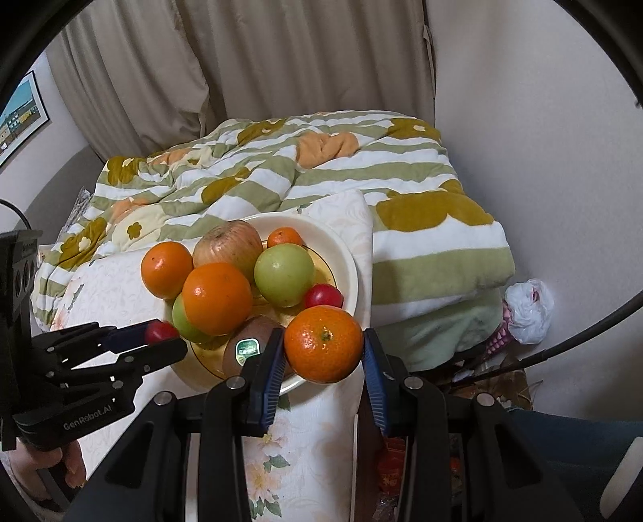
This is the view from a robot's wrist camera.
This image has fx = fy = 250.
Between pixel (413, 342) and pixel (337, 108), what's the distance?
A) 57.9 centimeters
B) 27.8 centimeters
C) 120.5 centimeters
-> C
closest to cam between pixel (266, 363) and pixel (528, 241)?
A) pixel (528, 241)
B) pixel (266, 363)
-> B
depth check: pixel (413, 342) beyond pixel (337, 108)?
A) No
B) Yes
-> A
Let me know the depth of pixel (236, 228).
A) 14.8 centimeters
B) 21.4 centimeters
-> B
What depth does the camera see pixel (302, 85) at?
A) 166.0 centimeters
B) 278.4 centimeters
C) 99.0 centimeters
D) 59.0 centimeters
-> C
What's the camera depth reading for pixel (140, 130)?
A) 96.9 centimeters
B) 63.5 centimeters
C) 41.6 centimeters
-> A
